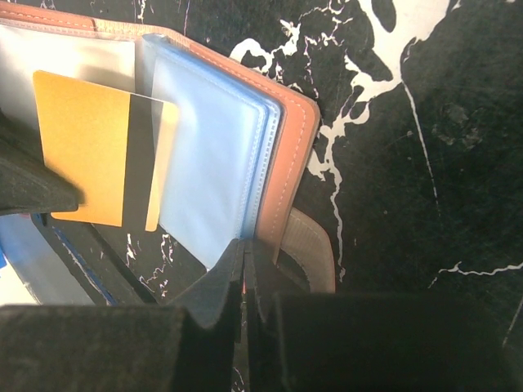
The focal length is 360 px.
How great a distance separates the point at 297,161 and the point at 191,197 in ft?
0.197

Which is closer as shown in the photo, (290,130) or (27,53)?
(290,130)

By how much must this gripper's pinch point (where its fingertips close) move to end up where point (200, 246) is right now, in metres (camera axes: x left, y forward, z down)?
(0.022, 0.021, 0.004)

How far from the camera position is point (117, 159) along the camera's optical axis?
0.160 m

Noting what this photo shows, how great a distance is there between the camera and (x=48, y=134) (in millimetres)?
146

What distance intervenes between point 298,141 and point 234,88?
0.088ft

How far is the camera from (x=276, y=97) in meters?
0.112

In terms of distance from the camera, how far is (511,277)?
9.2 cm

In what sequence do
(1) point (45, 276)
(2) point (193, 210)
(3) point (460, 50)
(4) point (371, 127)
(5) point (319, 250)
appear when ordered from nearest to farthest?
1. (3) point (460, 50)
2. (4) point (371, 127)
3. (5) point (319, 250)
4. (2) point (193, 210)
5. (1) point (45, 276)

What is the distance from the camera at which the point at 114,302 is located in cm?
35.1

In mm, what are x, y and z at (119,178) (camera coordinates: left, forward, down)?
(68, 168, -8)

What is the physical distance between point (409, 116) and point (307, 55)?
35 millimetres

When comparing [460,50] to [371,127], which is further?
[371,127]

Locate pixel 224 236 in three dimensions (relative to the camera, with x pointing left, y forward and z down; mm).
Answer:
(16, 152, 17)

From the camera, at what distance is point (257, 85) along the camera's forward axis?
115 millimetres

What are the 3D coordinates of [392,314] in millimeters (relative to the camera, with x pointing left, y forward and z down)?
(-12, 33, 11)

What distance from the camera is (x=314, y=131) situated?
0.112 meters

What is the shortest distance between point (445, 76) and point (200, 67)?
7.6 cm

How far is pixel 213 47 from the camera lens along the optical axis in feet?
0.416

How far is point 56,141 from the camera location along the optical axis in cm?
14.9

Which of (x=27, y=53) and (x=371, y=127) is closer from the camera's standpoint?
(x=371, y=127)

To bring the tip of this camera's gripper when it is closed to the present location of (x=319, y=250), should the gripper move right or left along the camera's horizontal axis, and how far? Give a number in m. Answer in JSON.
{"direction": "right", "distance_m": 0.028}

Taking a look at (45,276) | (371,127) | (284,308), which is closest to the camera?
(284,308)

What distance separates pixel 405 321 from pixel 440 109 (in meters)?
0.070

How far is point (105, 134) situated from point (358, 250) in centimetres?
11.4

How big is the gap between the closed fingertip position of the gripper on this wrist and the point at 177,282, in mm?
99

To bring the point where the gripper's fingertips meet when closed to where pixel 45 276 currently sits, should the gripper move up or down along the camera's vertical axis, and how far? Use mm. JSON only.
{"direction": "down", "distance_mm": 110}
